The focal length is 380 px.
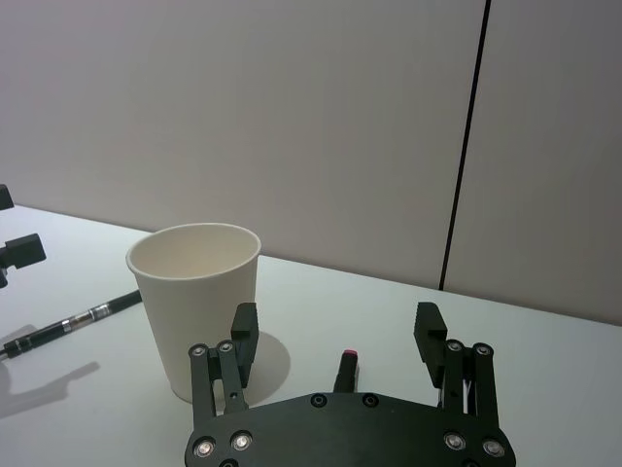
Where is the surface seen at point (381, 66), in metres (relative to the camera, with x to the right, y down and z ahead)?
(0.067, -0.163, 0.371)

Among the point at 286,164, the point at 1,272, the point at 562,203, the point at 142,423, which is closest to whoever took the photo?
the point at 1,272

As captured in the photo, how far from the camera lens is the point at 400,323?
1.240 feet

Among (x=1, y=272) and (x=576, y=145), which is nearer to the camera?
(x=1, y=272)

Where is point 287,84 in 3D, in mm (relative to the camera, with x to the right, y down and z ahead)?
(-27, -161, 410)

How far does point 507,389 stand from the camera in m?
0.307

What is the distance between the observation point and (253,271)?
25.9 cm

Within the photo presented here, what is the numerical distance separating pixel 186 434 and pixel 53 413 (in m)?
0.101

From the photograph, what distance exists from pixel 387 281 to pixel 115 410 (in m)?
0.297

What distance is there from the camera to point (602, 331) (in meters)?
0.373

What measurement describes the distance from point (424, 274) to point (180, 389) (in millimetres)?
287

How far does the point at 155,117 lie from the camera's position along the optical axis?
0.483m

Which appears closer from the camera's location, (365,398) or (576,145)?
(365,398)

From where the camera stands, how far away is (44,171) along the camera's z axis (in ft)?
1.943

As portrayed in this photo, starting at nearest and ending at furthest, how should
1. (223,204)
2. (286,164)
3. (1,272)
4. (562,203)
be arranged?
1. (1,272)
2. (562,203)
3. (286,164)
4. (223,204)

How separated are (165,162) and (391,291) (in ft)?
1.095

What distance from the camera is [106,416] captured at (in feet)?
0.895

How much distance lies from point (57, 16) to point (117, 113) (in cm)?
12.9

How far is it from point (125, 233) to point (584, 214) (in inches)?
22.27

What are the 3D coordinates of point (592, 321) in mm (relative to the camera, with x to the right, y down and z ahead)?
(287, 90, 388)

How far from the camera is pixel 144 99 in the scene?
1.568 feet

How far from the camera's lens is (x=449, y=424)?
0.348 ft

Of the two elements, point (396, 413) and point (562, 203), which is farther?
point (562, 203)
